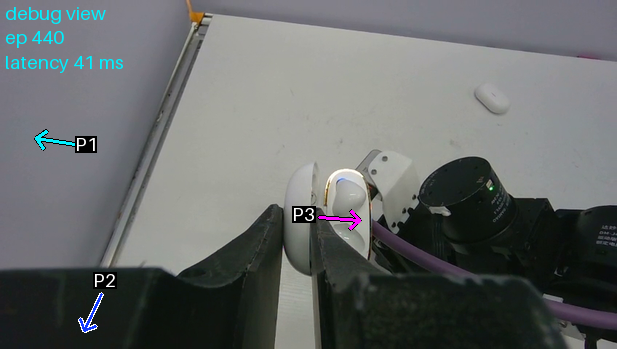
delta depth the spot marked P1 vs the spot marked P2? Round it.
31 centimetres
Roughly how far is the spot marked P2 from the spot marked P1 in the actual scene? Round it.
41 centimetres
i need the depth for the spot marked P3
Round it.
15 centimetres
